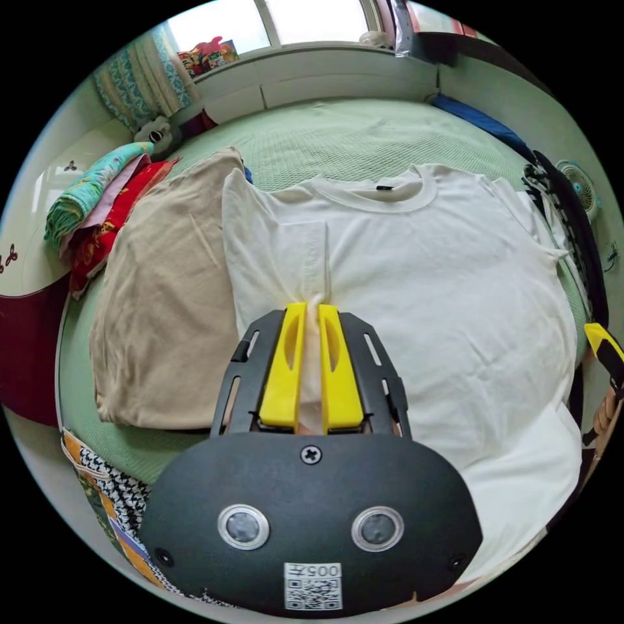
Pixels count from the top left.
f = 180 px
Seen from the camera, of the spot at pixel (456, 210) and the spot at pixel (268, 371) the further one is the spot at pixel (456, 210).
In this image, the depth of the spot at pixel (387, 272) is roughly 173 millimetres.
Between the spot at pixel (433, 369) and the spot at pixel (279, 253), the one that comes first in depth is the spot at pixel (433, 369).
In this image, the depth of the spot at pixel (213, 253) is roughly 146 millimetres.
